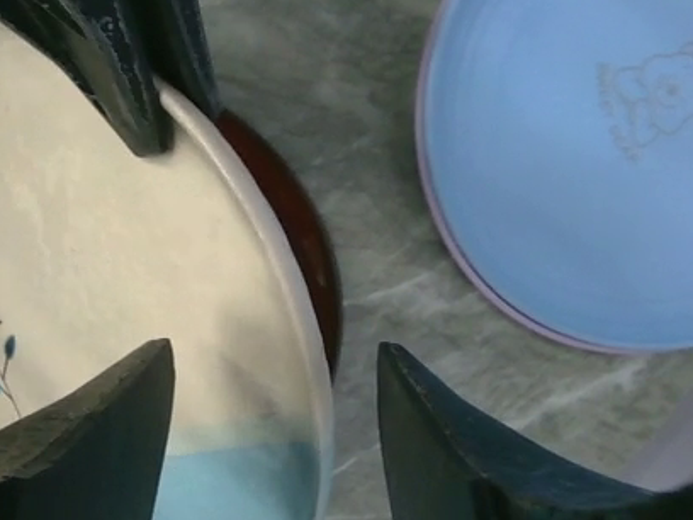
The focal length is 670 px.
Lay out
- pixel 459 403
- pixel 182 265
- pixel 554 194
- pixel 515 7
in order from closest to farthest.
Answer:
pixel 459 403, pixel 182 265, pixel 515 7, pixel 554 194

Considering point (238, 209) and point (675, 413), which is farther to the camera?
point (675, 413)

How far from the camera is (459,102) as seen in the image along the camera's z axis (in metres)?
0.27

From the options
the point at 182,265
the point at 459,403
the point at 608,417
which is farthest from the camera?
the point at 608,417

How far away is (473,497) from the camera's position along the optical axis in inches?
2.78

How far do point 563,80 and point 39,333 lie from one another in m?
0.22

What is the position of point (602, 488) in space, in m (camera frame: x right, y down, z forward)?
(0.027, 0.024, 0.073)

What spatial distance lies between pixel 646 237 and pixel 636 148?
38 mm

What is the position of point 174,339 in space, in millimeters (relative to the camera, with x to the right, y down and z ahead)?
(-48, 22, 183)

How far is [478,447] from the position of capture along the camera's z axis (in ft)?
0.29

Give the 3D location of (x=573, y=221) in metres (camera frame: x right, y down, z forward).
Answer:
(0.095, -0.016, 0.290)

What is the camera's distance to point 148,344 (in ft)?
0.45

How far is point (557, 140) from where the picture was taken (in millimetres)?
282

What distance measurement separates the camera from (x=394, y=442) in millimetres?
125

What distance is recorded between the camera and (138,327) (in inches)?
7.47

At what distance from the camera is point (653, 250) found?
0.30 m

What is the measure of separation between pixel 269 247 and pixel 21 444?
0.241 feet

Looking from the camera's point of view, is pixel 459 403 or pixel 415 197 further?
pixel 415 197

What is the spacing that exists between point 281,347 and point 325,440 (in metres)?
0.03

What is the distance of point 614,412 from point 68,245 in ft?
0.86

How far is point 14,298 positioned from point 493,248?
0.18 meters

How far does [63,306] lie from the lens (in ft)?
0.68

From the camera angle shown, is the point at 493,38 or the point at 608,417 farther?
the point at 608,417
